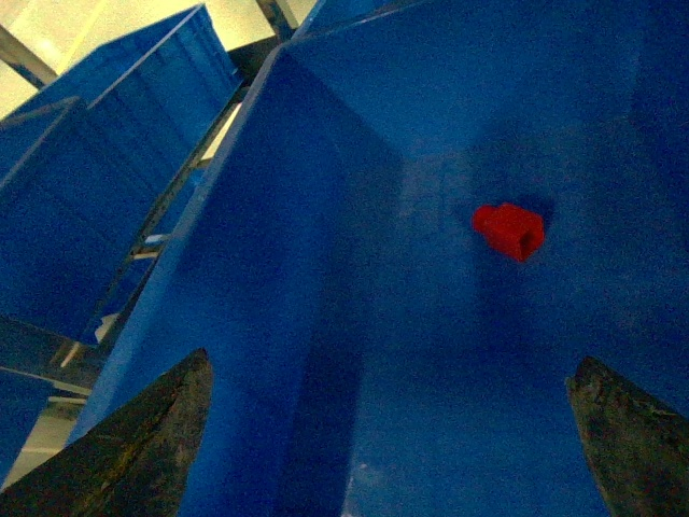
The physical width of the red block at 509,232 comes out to 0.043m.
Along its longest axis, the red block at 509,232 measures 0.066m.
